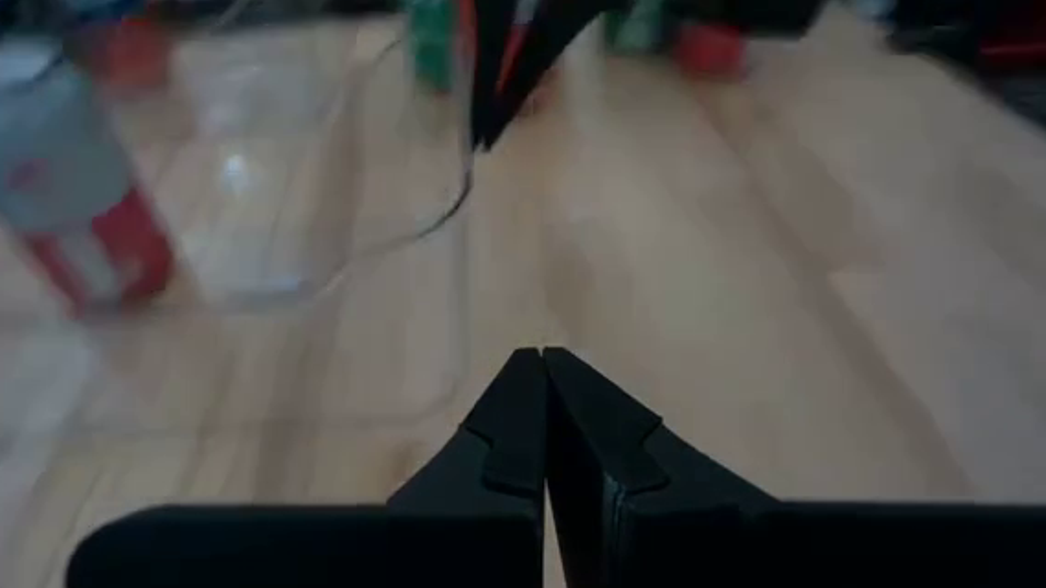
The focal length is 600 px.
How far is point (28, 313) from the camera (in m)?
0.325
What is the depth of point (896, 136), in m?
0.394
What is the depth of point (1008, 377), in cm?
25.3
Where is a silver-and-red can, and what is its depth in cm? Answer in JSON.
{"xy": [15, 122], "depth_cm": 24.0}
